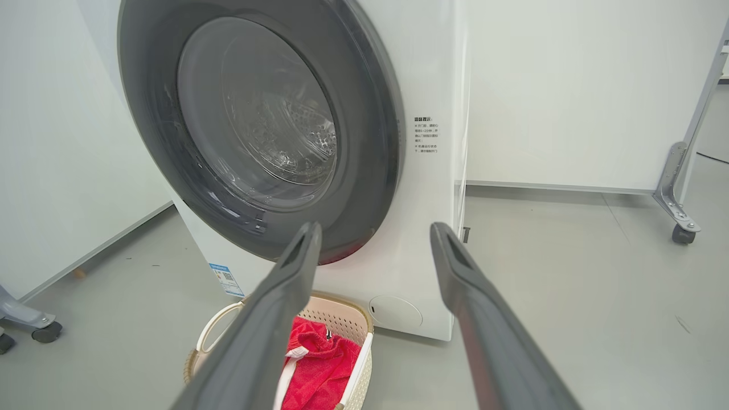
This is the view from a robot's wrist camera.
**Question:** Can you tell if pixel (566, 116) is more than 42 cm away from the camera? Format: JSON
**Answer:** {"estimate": true}

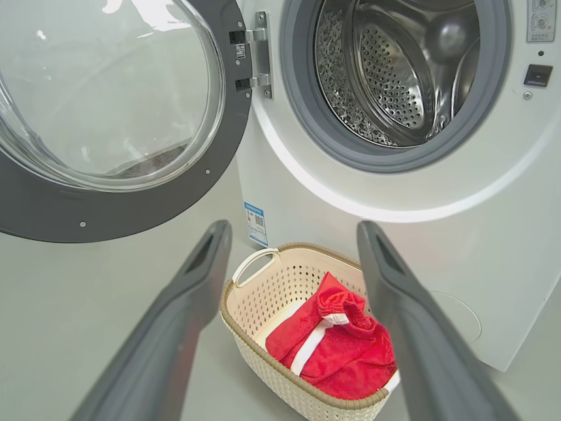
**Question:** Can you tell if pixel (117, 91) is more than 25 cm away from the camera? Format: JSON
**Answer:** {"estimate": true}

